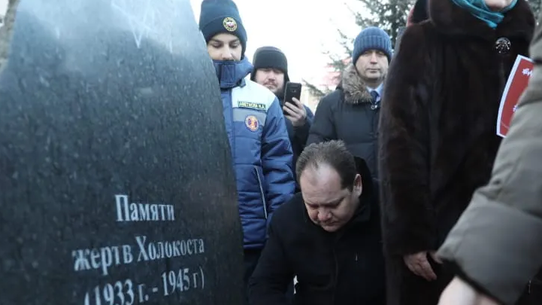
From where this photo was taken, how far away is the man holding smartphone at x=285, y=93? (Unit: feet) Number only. 14.3
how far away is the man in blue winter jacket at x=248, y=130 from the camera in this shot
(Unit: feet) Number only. 11.2
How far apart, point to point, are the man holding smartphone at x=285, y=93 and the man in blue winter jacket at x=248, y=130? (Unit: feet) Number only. 3.2
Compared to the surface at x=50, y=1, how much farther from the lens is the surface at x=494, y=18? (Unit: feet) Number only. 2.5
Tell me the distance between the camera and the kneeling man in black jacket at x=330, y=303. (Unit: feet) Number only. 9.6
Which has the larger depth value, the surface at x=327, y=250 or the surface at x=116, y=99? surface at x=327, y=250
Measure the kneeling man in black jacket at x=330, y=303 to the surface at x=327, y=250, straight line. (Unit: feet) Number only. 0.5
